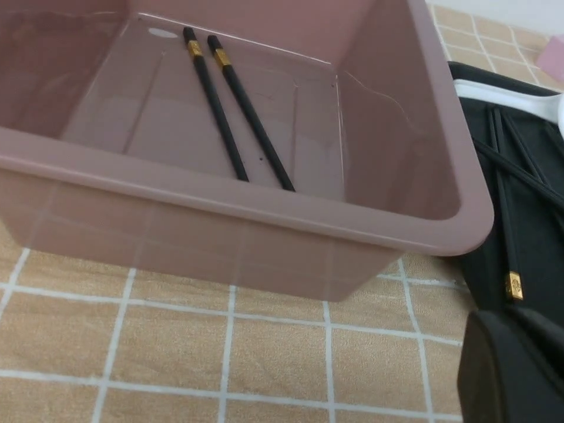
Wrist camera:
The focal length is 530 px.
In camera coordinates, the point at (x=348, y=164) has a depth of 350 millimeters.
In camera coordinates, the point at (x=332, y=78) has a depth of 429 millimeters.
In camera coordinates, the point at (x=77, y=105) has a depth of 321 millimeters.
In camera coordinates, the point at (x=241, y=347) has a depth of 241 millimeters.
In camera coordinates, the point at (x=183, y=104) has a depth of 353 millimeters.
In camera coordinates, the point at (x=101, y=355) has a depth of 220 millimeters.
